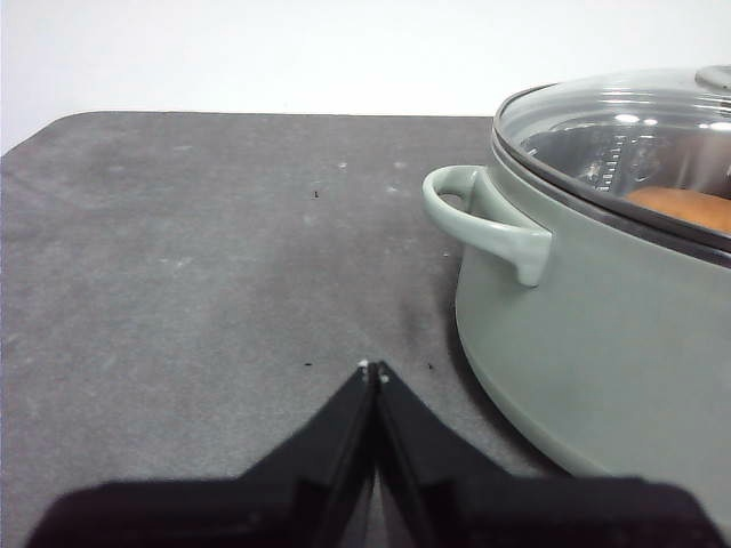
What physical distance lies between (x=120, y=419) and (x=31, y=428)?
43 mm

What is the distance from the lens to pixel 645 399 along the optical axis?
0.618 ft

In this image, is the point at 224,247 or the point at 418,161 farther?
the point at 418,161

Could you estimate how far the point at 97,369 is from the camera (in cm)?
29.8

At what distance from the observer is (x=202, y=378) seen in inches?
11.60

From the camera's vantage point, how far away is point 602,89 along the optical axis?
0.320m

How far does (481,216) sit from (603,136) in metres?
0.136

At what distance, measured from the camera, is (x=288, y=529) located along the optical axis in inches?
2.05

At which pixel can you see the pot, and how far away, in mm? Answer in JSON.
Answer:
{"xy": [594, 343], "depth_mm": 197}

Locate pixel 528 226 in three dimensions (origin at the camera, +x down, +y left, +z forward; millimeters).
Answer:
(-19, -62, 209)

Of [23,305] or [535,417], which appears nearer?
[535,417]

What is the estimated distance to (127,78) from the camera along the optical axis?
687 mm

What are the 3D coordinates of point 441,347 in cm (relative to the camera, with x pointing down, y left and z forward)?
(4.5, -4.2, 32.3)

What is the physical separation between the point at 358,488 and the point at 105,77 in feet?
2.442

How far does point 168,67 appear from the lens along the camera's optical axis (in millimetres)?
684

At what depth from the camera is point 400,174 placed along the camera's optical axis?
558 millimetres

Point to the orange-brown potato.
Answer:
(685, 208)

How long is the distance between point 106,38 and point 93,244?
38.8cm

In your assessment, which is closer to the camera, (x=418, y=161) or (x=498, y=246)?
(x=498, y=246)
